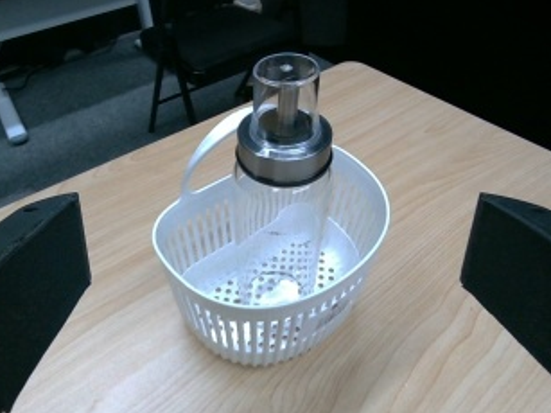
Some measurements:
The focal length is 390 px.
For this image, determine the depth of pixel 76,377. [metres] No need to be exact.
~0.27 metres.
Depth to the white slotted basket located at 329,313, please. [metres] No need to be exact. It may not be in the frame, in which case answer 'NOT_FOUND'.
~0.25 metres.
